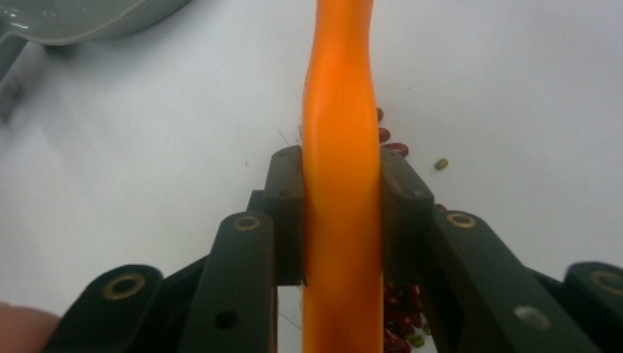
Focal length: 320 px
Q: How far away from the viewer does pixel (610,227) sit?
A: 13.1 cm, roughly.
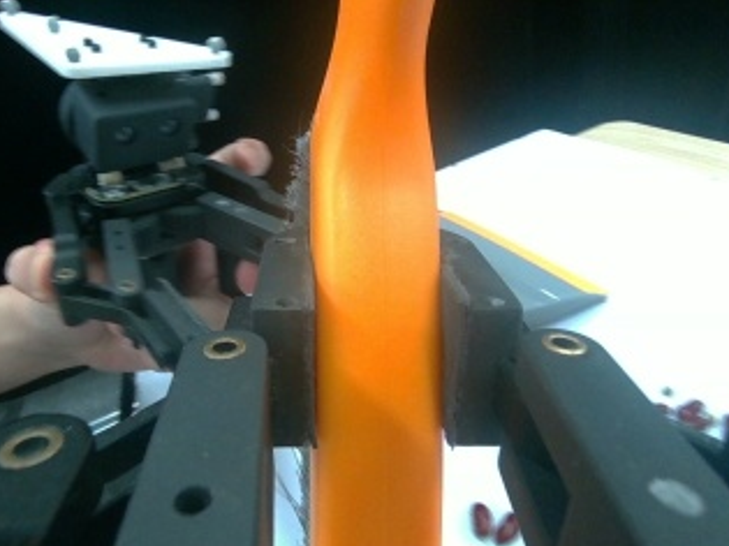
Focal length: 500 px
Q: How far away from the viewer does pixel (540,443) sit?
A: 7.3 cm, roughly.
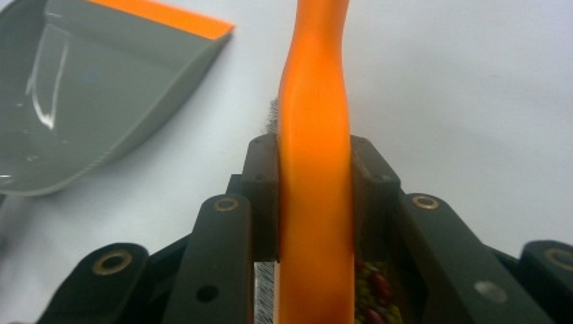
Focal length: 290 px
Q: How far away from the viewer does pixel (95,37) sit?
A: 21.2 cm, roughly.
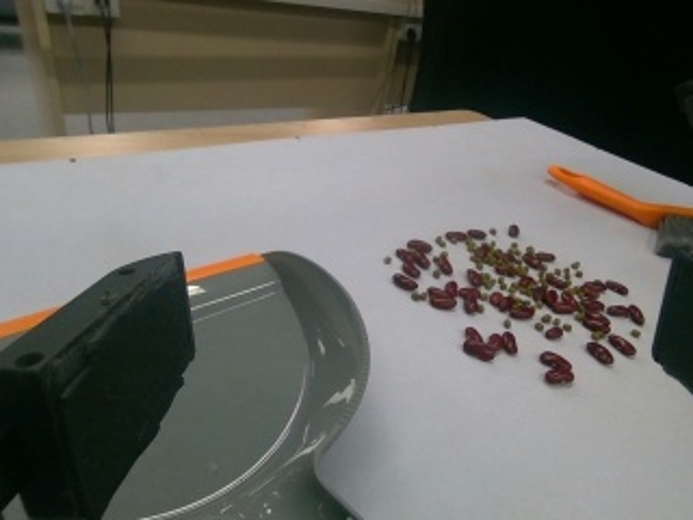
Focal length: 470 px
Q: How far away from the viewer does pixel (150,341) sit?
A: 7.6 cm, roughly.
